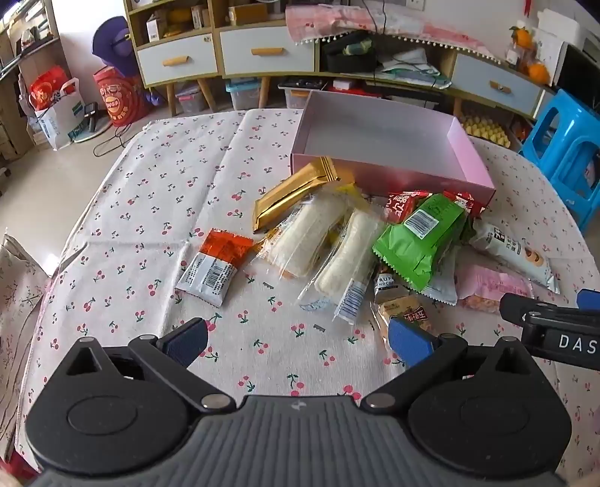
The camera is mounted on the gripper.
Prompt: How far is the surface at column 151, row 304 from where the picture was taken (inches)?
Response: 9.4 in

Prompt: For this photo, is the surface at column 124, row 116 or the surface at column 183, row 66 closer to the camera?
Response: the surface at column 183, row 66

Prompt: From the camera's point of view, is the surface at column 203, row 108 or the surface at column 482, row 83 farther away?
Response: the surface at column 203, row 108

